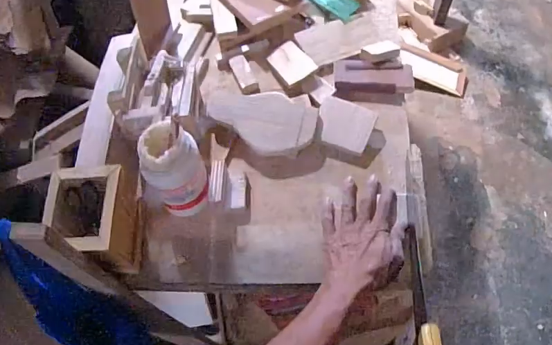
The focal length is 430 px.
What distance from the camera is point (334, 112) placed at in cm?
61.8

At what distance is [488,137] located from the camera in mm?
1642

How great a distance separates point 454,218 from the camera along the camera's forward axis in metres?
1.513

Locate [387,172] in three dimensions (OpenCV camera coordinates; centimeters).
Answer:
(15.8, 0.0, 59.4)

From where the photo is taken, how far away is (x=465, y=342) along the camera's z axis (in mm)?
1266

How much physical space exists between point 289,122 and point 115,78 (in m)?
0.281

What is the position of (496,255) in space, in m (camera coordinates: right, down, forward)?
(0.821, 0.316, 1.426)

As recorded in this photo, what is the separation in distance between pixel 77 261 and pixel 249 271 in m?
0.224

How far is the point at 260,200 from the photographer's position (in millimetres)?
610

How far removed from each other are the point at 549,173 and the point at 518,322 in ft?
2.262

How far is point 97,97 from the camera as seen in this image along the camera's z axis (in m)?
0.598

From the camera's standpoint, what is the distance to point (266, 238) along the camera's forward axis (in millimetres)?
571

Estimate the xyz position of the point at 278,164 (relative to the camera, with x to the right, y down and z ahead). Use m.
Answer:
(0.003, -0.012, 0.619)

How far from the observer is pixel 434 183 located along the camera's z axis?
1.599 meters

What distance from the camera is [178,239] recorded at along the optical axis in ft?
1.918
